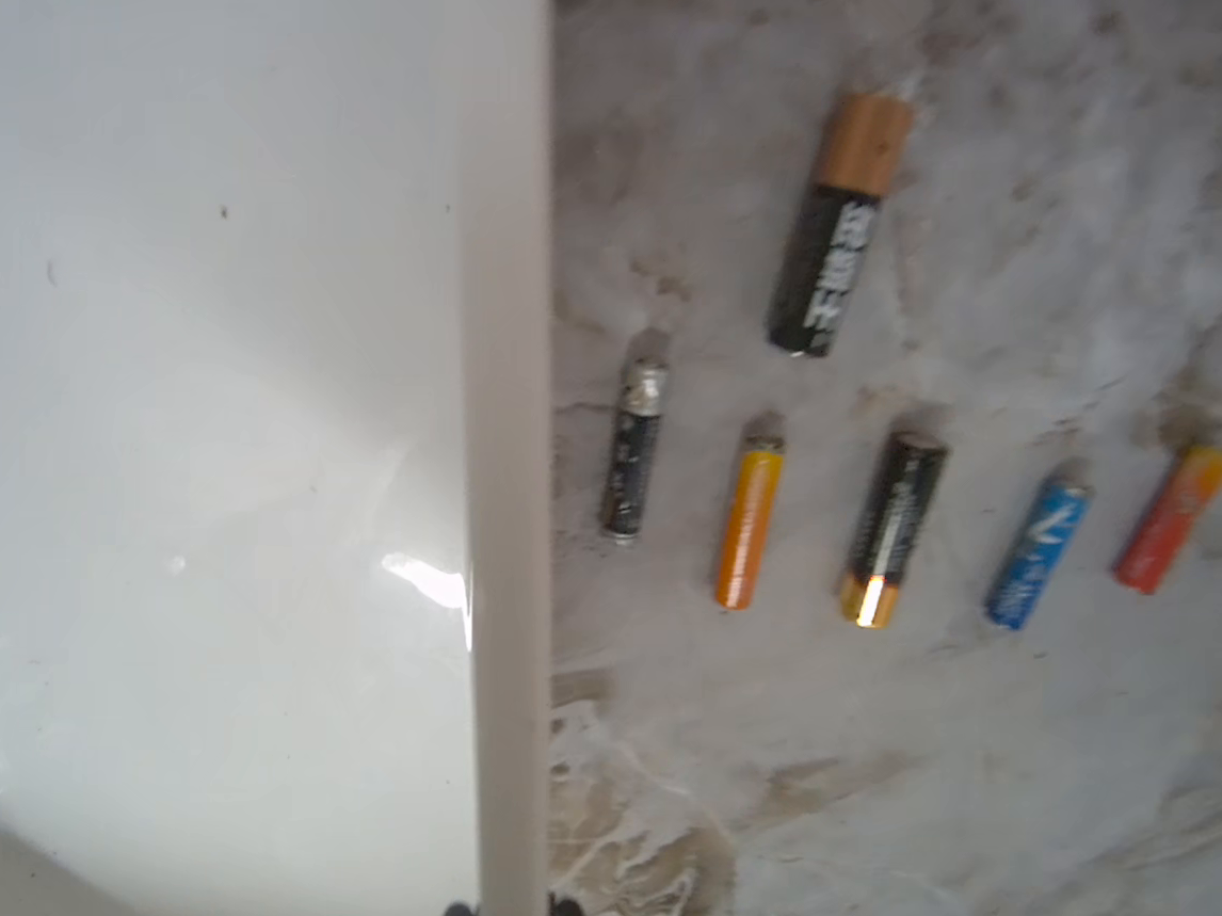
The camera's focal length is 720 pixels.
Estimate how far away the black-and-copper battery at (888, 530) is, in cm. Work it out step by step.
True span: about 5.1 cm
Endpoints: (856, 624), (922, 433)
Span in the image = sqrt((922 - 856)^2 + (624 - 433)^2) = 202 px
Distance = focal length * true span / span in the image = 720 * 5.1 / 202 = 18.2 cm
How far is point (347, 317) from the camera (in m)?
0.121
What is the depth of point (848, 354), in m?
0.175
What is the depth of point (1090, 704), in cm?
24.5
